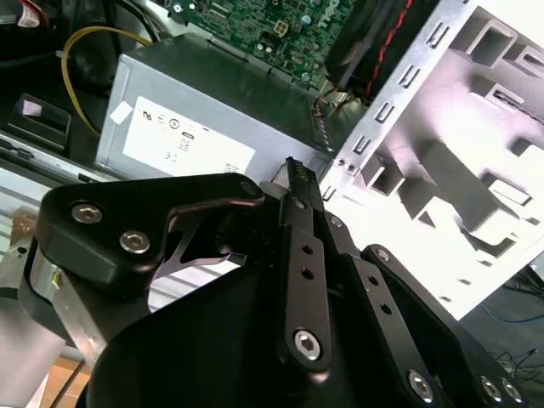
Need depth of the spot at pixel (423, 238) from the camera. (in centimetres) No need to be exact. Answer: approx. 44cm
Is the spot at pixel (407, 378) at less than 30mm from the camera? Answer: nope
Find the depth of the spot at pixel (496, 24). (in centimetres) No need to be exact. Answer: approx. 27cm
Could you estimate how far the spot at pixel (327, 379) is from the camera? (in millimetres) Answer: approx. 68mm
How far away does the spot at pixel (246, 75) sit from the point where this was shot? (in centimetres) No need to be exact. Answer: approx. 28cm
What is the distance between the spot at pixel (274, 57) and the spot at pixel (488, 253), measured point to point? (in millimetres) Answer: approx. 329mm
